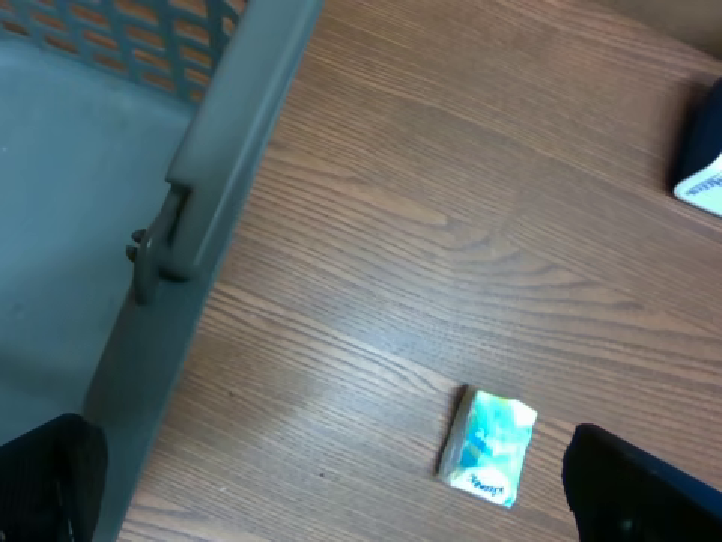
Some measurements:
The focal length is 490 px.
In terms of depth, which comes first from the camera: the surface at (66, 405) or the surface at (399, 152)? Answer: the surface at (66, 405)
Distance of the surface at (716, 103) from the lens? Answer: 43.6cm
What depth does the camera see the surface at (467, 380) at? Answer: 39.5cm
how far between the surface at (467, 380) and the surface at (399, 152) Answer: 19.4cm
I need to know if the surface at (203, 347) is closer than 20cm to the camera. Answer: no
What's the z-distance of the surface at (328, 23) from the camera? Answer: 41.8cm
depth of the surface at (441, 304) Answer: 40.0cm
